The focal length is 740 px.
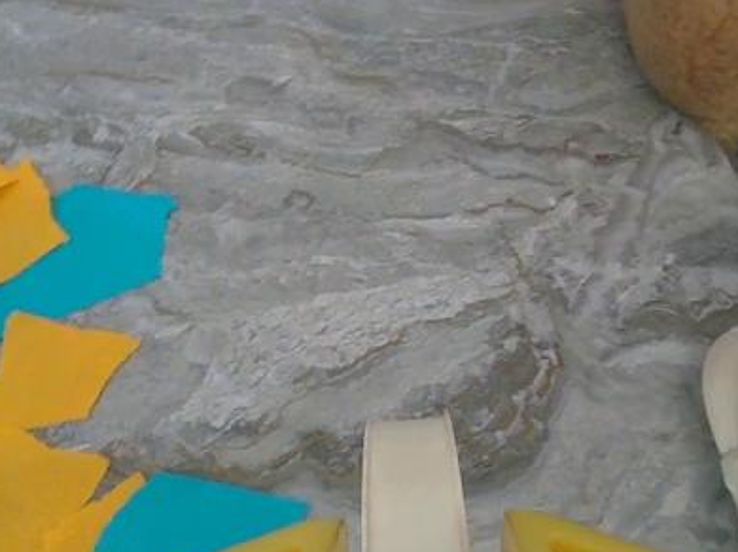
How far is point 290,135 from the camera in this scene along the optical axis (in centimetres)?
37.8

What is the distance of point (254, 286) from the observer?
0.33 meters

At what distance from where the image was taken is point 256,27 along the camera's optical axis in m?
0.42

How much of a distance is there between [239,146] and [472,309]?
0.14 meters

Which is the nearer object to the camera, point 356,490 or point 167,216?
point 356,490

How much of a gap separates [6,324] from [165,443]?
3.33 inches

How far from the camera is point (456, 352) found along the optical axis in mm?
315

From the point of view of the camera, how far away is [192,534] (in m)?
0.27

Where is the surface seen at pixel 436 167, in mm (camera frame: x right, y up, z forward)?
(34, 55, 372)

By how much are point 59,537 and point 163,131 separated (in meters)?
0.20

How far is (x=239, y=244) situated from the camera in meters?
0.34

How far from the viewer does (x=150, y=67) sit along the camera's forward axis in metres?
0.40

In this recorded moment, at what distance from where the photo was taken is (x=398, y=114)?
0.39m

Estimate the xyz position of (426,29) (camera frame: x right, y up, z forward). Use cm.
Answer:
(3.4, 14.5, 43.0)

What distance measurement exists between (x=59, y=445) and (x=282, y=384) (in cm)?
8.6

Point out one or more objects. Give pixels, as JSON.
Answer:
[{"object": "cream brush handle", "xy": [415, 507]}]

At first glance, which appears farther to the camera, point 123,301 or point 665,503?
point 123,301

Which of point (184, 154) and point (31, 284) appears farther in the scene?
point (184, 154)
